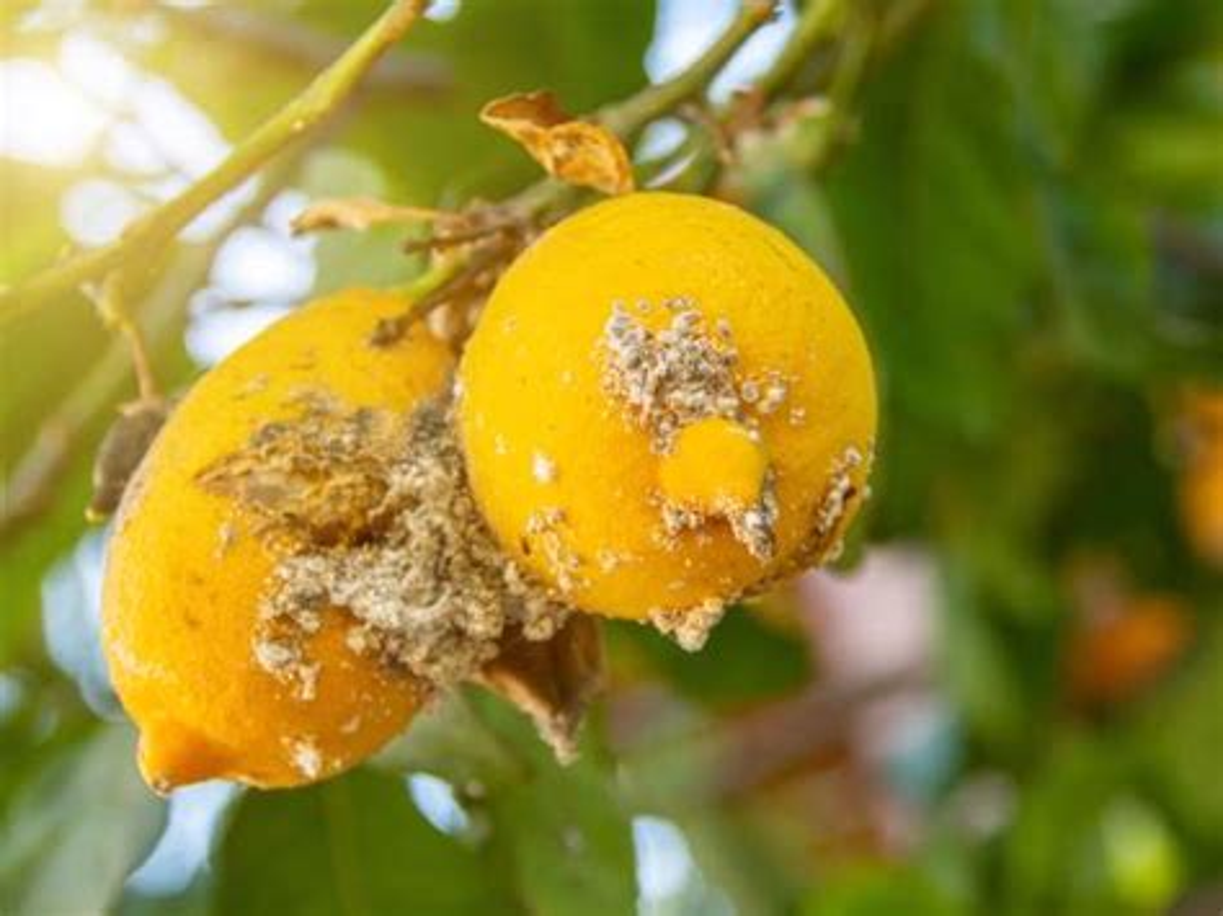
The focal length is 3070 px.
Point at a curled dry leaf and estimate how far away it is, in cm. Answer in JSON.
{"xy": [359, 215], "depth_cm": 50.0}
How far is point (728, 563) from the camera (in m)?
0.441
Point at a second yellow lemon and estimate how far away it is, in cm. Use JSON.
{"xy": [666, 406], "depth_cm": 43.6}
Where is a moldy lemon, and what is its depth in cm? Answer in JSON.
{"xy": [243, 540], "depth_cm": 45.8}
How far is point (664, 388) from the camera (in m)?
0.436
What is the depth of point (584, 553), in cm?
44.1
